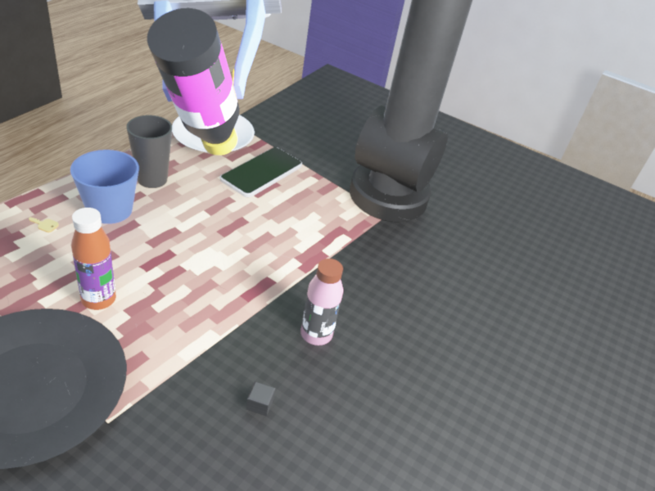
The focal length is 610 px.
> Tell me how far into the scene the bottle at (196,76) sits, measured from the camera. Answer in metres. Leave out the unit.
0.414
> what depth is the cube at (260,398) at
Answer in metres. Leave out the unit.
0.685
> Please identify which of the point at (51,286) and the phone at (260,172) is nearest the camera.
point at (51,286)
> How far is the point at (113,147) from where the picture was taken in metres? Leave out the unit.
2.524
